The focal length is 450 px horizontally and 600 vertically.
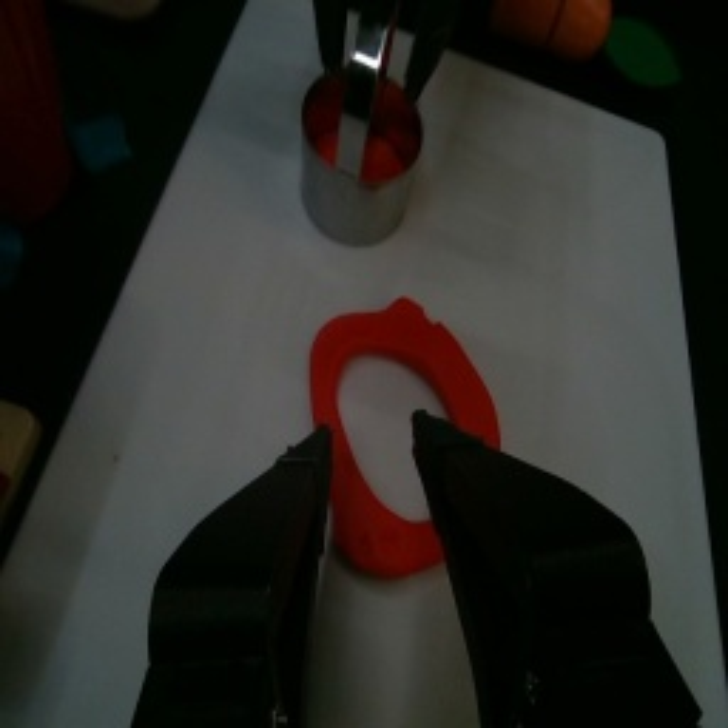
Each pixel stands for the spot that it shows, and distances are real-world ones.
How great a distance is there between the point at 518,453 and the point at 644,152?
184 millimetres

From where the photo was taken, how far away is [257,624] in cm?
6.9

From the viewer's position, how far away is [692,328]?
23.2 cm

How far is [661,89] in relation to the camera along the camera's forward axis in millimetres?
299

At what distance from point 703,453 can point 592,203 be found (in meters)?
0.114

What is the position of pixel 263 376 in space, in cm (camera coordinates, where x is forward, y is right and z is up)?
(18.6, -4.3, -0.2)

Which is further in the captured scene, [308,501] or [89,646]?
[89,646]

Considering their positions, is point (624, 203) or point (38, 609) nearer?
point (38, 609)

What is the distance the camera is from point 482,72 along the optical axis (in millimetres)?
275

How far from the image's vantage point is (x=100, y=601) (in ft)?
0.494

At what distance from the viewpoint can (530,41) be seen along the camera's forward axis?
28.5 centimetres

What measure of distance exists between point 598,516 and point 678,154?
0.925 ft

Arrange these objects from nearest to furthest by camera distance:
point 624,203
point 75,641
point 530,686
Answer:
1. point 530,686
2. point 75,641
3. point 624,203

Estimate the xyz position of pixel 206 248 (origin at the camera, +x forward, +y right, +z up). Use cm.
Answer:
(20.3, -7.4, 4.1)

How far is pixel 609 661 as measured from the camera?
0.068 metres

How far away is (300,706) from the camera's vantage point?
100mm

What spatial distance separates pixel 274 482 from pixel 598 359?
0.579 feet

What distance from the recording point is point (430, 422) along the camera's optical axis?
132 mm

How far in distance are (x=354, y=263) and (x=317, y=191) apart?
0.030 meters

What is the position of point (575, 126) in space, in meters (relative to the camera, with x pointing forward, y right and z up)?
(0.271, 0.129, 0.112)

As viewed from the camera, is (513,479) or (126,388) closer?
(513,479)

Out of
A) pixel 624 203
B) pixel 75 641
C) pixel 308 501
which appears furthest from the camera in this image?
pixel 624 203
